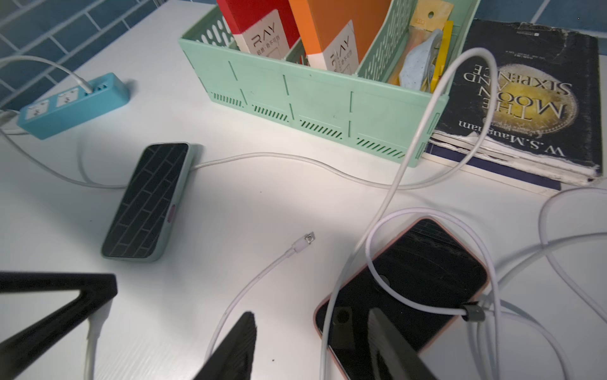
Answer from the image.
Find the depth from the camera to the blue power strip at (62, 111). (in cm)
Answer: 34.9 centimetres.
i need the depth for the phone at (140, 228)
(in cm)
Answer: 24.8 centimetres.
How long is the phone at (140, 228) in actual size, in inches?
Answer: 5.9 inches.
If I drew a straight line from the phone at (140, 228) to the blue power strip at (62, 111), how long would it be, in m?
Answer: 0.283 metres.
